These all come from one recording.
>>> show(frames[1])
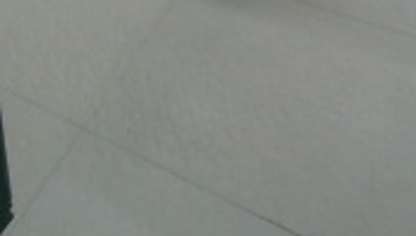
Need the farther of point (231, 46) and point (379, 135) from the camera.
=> That would be point (231, 46).
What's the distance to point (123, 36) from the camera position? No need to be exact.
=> Somewhere near 226mm.
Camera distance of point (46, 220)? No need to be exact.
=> It's roughly 191mm from the lens.
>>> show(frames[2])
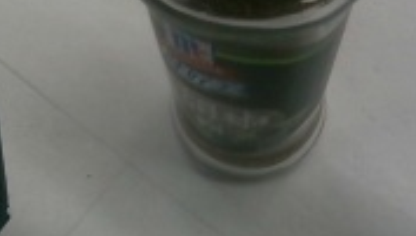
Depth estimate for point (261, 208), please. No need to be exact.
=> It's roughly 136mm from the lens.
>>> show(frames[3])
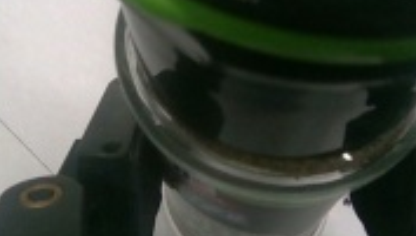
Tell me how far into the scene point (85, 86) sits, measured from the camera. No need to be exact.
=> Somewhere near 169mm.
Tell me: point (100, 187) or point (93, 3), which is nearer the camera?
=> Point (100, 187) is the nearer one.
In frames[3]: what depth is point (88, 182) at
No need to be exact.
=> About 71mm from the camera.
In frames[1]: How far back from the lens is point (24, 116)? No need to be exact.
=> It's 214mm away.
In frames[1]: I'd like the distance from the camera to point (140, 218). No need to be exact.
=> Looks like 187mm.
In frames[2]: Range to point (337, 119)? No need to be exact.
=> It's about 144mm away.
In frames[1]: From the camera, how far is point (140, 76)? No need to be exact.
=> It's roughly 215mm from the lens.
